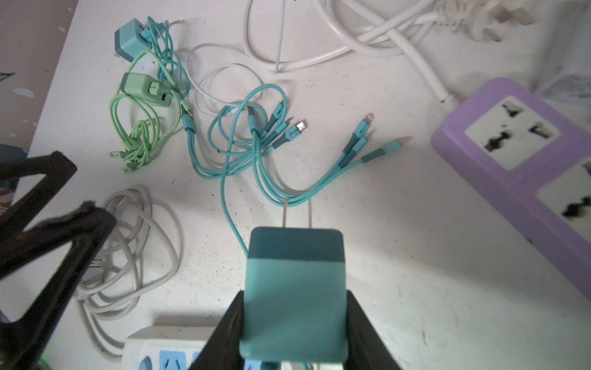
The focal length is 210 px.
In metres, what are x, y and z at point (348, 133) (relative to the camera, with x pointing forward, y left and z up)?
(0.195, -0.051, 0.042)

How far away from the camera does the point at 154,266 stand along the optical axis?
255 mm

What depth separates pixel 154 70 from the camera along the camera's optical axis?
319mm

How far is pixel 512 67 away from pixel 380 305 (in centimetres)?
20.0

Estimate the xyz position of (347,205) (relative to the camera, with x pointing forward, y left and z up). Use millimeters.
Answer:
(185, -47, -20)

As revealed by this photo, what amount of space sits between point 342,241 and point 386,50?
171mm

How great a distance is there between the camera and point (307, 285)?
79mm

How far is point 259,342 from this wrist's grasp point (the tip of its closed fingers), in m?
0.023

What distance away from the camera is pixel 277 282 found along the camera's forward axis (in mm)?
80

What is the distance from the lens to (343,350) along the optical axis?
74mm

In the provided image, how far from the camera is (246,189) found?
225 millimetres

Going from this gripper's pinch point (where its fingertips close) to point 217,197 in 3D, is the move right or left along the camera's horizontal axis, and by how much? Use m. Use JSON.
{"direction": "left", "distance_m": 0.087}

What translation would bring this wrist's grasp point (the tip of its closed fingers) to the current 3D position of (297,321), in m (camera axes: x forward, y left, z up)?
(-0.018, -0.002, 0.003)

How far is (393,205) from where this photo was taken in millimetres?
172

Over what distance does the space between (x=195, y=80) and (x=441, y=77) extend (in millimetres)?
285

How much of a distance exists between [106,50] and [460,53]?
541 millimetres

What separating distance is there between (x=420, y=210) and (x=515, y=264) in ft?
0.210

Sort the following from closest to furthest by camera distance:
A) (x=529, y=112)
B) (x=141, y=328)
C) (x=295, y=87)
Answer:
(x=529, y=112), (x=295, y=87), (x=141, y=328)

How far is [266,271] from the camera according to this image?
0.082m

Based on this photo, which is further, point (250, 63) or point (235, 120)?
point (250, 63)

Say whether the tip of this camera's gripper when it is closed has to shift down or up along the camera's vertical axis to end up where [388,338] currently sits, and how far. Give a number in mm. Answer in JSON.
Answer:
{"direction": "down", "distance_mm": 62}

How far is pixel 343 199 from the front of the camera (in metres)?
0.187

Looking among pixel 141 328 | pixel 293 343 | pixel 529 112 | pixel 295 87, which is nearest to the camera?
pixel 293 343

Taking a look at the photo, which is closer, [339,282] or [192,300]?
[339,282]

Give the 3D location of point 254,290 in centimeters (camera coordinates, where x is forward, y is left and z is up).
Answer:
(8.1, 1.6, -4.0)

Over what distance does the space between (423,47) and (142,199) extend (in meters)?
0.361

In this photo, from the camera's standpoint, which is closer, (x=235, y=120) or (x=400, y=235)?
(x=400, y=235)
